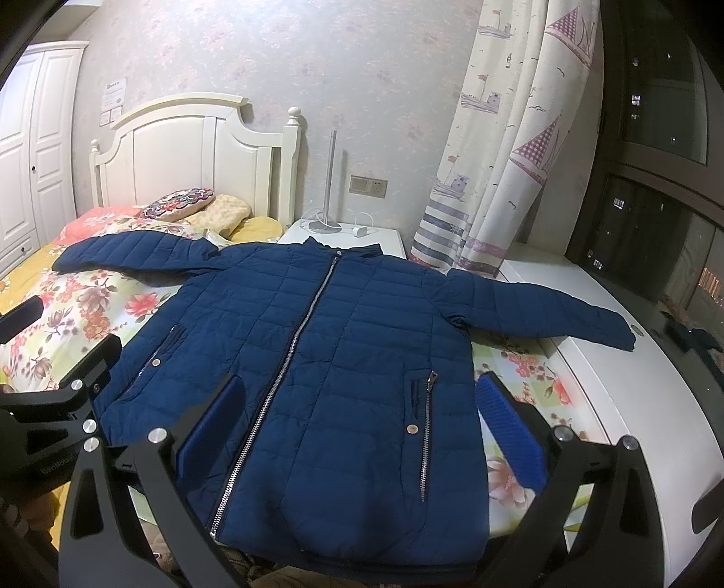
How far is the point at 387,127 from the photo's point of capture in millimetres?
1122

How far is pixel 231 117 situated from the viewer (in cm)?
104.5

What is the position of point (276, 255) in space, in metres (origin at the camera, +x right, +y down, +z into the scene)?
(-0.197, -0.097, 0.620)

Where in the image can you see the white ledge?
(634, 407)

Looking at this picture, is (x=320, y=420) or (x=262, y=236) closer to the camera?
(x=320, y=420)

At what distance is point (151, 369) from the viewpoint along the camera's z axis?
0.29 meters

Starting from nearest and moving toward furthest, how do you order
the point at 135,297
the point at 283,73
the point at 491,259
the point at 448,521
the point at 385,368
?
1. the point at 448,521
2. the point at 385,368
3. the point at 135,297
4. the point at 491,259
5. the point at 283,73

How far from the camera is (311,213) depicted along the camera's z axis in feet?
4.46

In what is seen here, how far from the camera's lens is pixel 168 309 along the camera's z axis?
0.40 m

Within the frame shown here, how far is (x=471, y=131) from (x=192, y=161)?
1.35 metres

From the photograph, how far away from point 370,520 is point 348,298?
0.37m

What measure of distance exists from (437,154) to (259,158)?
85.8 cm

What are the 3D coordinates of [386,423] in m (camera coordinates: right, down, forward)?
(0.027, 0.139, 0.286)

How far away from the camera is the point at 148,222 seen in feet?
1.99

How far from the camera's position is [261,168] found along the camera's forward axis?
119.3 cm

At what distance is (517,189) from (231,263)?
67.7cm

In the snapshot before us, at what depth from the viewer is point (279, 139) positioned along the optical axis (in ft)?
3.64

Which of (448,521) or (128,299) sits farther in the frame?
(128,299)

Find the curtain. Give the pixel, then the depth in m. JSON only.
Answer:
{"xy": [512, 149], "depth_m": 0.526}
